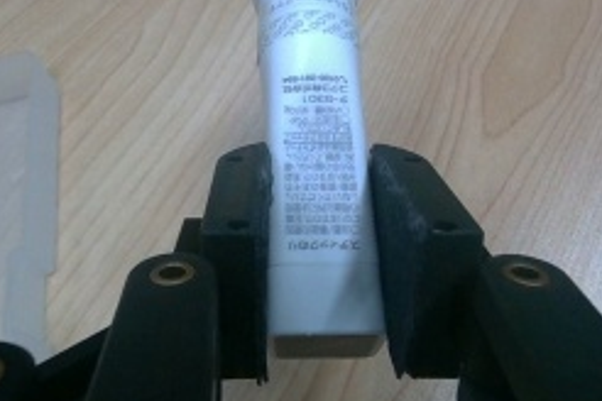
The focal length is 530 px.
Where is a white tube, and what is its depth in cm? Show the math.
Position in the image: (314, 111)
Edges: (271, 155), (368, 151)
Size in the image = √((368 − 271)² + (155 − 151)²) = 97 px
True size ≈ 1.9 cm
Depth = focal length × true size / size in the image = 530 × 1.9 / 97 = 10.4 cm
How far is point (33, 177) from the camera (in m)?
0.176
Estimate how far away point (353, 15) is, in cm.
13.1
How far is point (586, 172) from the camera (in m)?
0.151
